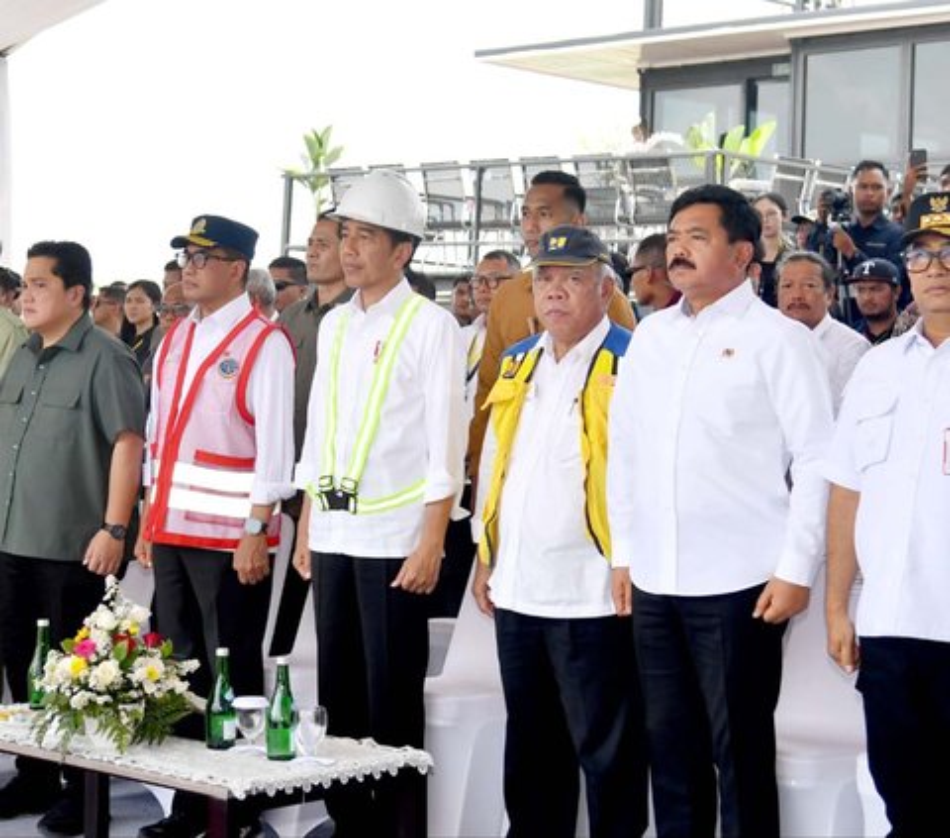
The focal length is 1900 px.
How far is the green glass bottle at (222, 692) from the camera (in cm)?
505.7
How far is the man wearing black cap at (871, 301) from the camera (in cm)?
758.6
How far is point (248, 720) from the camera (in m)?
5.078
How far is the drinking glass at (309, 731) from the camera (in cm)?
497.3
